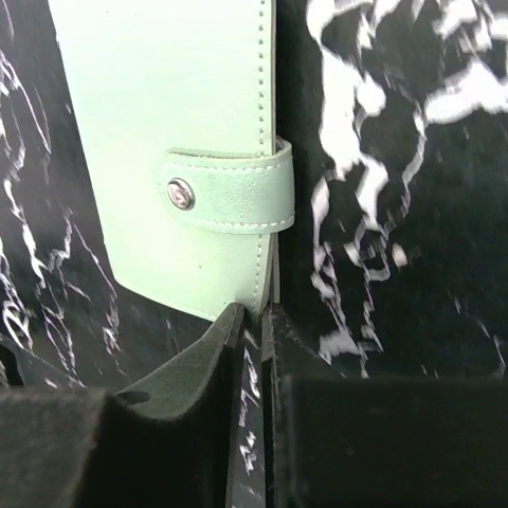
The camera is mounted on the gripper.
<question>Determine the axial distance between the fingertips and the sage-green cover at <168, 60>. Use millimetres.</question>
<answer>36</answer>
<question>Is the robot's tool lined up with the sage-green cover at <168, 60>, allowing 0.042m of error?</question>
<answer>No</answer>
